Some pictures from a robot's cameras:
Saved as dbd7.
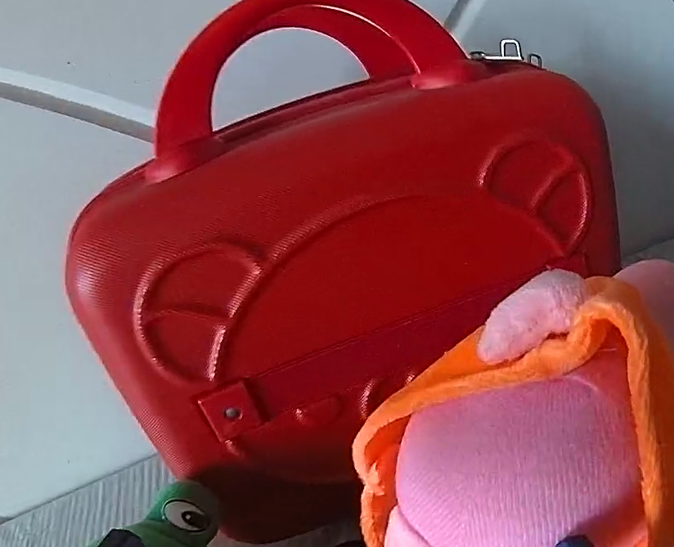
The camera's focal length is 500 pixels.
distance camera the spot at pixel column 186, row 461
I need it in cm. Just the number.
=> 23.8
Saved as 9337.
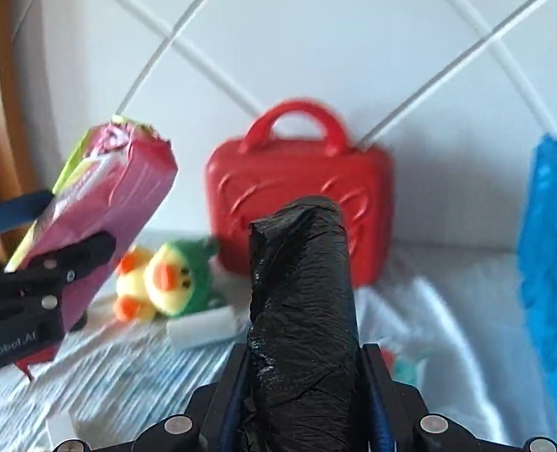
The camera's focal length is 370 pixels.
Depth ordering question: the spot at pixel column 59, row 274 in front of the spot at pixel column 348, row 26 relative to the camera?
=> Yep.
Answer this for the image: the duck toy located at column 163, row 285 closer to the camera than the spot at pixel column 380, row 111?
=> Yep.
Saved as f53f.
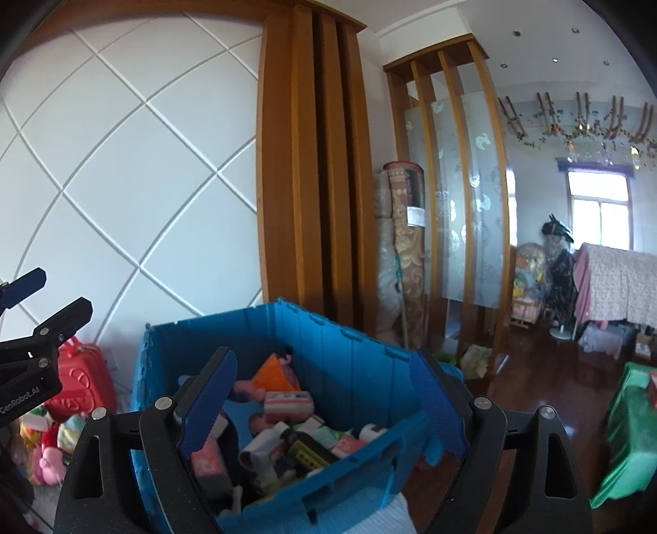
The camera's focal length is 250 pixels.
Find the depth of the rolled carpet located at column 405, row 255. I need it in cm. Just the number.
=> 118.6
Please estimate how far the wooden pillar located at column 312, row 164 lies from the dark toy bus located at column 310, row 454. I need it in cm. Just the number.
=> 85.4
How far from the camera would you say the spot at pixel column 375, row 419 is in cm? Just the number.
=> 42.2
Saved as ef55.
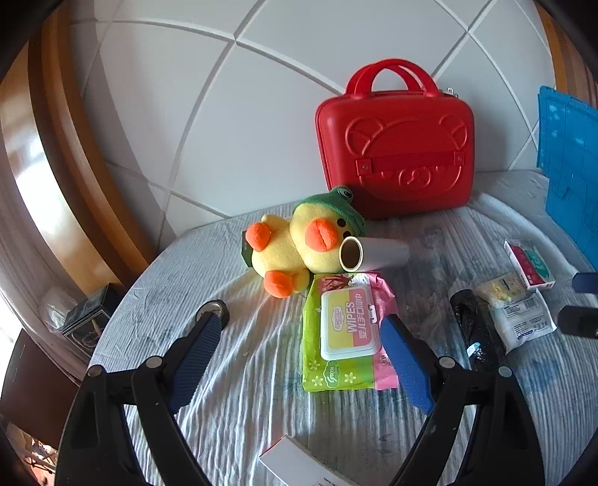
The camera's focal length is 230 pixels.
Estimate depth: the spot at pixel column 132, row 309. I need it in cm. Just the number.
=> 41.1
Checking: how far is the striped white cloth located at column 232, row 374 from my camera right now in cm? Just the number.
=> 26.1
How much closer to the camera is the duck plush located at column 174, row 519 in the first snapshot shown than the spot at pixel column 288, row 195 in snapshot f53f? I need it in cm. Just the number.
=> 63.8
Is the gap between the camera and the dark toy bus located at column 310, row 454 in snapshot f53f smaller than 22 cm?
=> Nope.
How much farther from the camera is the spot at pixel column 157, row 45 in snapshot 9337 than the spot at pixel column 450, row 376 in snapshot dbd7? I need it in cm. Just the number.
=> 53.9
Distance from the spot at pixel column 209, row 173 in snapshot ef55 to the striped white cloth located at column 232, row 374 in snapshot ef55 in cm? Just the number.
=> 46.8
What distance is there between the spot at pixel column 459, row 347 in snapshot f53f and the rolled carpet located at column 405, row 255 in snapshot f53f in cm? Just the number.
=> 61.3
